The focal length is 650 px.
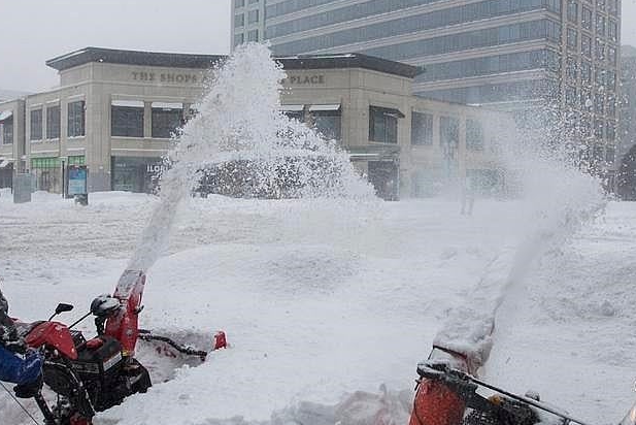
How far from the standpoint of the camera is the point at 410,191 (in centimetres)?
4102

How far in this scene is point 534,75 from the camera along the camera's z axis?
53241 millimetres

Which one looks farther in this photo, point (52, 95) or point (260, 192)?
point (52, 95)

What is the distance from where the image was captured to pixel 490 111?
52625 millimetres

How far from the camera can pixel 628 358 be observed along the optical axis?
557 centimetres

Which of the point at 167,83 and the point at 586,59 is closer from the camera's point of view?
the point at 167,83

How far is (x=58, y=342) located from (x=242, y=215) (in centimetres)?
1658

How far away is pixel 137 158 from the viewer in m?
37.2

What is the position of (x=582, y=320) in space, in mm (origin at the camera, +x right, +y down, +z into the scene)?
(2701, 1088, 6392)

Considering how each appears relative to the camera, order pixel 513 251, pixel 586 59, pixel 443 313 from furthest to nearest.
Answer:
pixel 586 59
pixel 443 313
pixel 513 251

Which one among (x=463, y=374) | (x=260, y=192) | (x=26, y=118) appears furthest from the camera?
(x=26, y=118)

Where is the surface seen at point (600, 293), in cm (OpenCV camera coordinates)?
(296, 84, 655)

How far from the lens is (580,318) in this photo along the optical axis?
21.1 feet

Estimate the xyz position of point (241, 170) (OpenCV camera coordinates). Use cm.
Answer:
(-293, -169, 2592)

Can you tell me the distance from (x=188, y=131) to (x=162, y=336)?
5.84ft

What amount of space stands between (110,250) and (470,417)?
38.1ft

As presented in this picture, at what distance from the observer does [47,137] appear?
4130cm

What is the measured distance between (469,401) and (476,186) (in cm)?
4191

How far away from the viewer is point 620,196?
174ft

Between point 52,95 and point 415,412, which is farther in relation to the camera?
point 52,95

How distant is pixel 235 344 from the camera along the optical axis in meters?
5.25

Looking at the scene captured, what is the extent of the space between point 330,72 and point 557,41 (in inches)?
1034

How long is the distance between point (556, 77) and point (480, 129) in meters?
10.1
